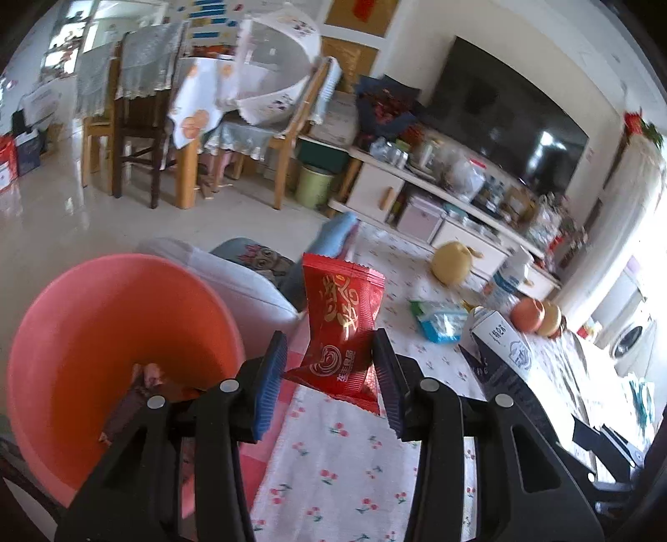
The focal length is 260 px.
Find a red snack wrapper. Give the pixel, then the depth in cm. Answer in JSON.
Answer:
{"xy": [339, 329], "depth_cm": 11.5}

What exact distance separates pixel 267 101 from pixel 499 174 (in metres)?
1.467

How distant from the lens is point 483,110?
44.46 inches

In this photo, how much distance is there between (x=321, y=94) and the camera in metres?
1.043

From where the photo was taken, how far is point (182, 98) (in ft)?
2.406

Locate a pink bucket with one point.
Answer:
(84,333)

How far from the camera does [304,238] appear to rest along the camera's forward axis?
50.38 inches

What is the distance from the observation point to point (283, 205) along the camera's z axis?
147.6cm

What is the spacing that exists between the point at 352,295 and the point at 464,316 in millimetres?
277

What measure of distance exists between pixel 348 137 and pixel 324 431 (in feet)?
4.882

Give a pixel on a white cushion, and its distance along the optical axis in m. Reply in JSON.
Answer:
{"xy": [246, 287], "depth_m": 0.270}

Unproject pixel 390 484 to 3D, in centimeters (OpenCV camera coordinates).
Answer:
(5.1, 17.6, 15.3)

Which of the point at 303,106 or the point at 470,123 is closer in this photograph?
the point at 303,106

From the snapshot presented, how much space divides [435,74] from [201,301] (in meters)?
1.718

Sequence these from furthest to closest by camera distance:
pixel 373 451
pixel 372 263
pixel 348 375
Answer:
1. pixel 372 263
2. pixel 373 451
3. pixel 348 375

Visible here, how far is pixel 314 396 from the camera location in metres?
0.206

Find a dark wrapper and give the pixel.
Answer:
(124,406)

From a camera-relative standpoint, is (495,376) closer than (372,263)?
Yes

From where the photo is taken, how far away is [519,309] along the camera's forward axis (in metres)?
0.404

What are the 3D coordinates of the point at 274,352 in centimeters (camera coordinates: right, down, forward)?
(-2.2, 3.3, 10.0)

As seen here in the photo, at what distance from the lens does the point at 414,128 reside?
1309mm
